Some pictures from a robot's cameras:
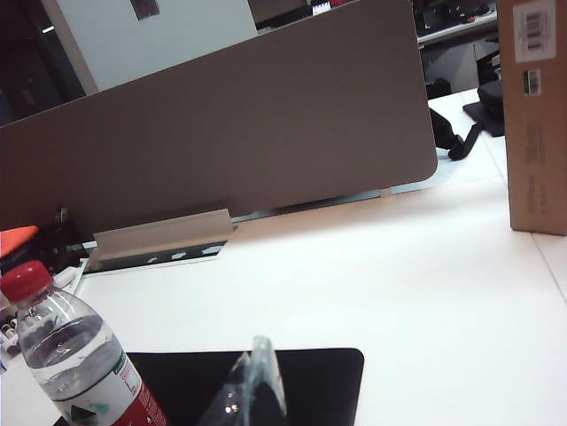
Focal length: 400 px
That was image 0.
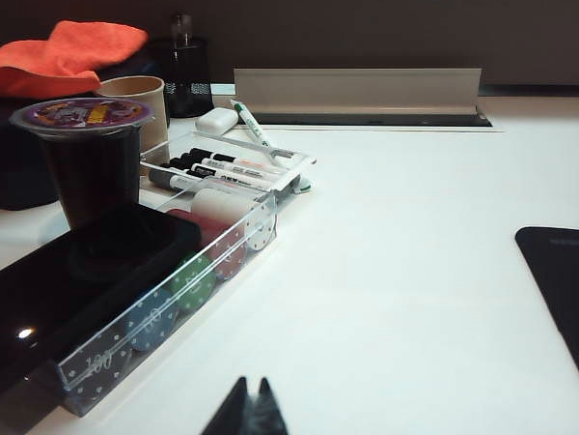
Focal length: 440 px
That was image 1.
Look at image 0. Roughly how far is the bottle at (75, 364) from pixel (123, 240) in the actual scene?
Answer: Approx. 656 mm.
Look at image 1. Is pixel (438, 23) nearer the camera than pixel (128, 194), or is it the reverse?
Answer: Pixel (128, 194).
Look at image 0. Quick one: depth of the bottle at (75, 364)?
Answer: Approx. 317 mm.
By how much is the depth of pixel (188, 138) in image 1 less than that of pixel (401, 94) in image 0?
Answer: 150 mm.
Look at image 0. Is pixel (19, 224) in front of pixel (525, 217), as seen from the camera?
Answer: No.
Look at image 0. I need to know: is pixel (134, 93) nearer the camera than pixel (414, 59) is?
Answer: No.
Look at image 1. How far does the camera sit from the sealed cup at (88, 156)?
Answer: Approx. 297 mm.
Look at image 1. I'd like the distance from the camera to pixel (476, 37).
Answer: Approx. 640 mm.
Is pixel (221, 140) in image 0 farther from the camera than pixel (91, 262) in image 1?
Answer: Yes.
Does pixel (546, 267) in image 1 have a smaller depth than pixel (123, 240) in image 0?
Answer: Yes.
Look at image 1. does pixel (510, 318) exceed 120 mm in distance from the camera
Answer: Yes.
